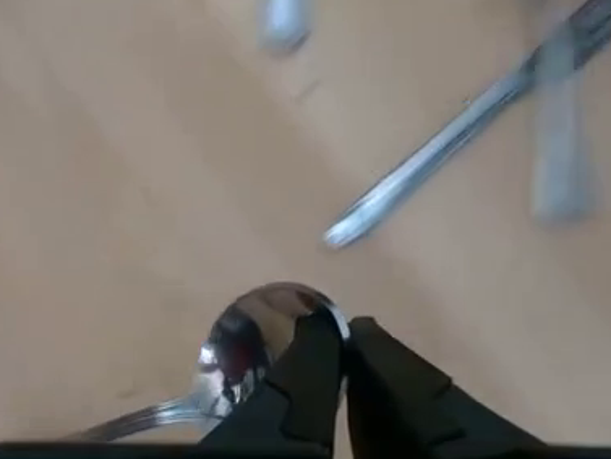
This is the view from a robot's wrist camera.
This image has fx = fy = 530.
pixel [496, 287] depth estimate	22.4 centimeters
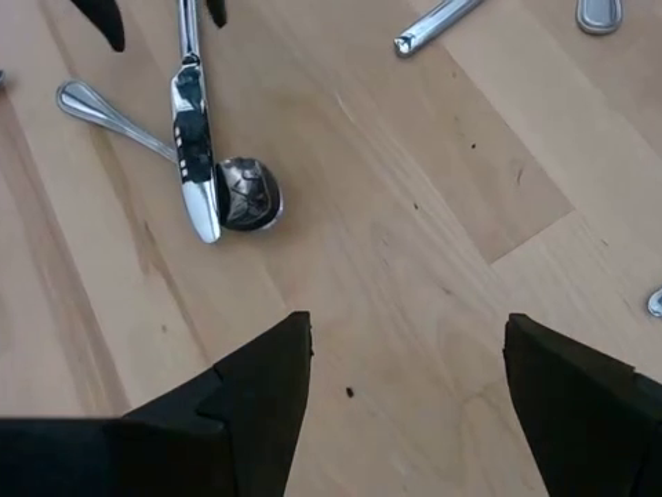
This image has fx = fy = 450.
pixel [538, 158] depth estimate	20.8 centimeters
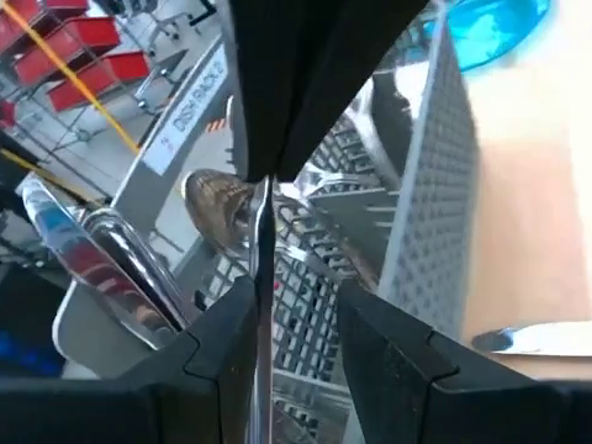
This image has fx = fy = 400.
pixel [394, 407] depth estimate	7.0 centimeters
